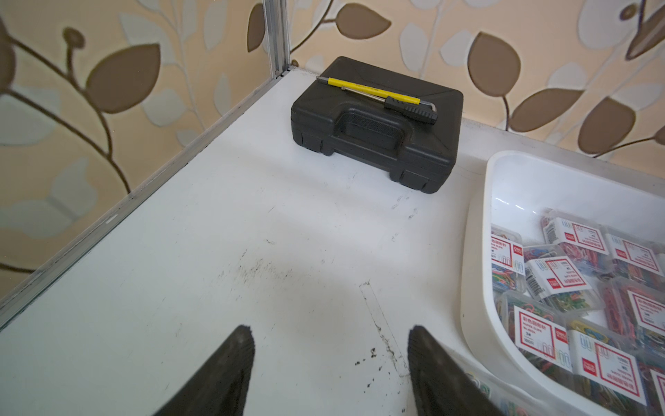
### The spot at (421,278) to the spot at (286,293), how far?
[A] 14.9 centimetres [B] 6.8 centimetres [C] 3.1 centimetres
[A]

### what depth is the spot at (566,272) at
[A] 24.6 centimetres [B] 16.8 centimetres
[A]

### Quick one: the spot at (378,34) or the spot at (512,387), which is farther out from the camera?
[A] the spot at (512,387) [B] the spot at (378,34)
[B]

